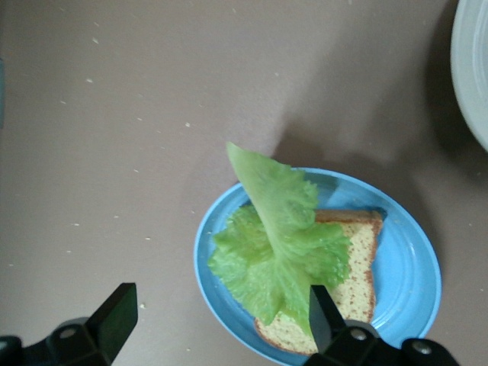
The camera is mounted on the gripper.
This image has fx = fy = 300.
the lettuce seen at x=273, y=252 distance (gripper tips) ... 5.6 cm
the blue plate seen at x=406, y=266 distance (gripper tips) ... 14.6 cm
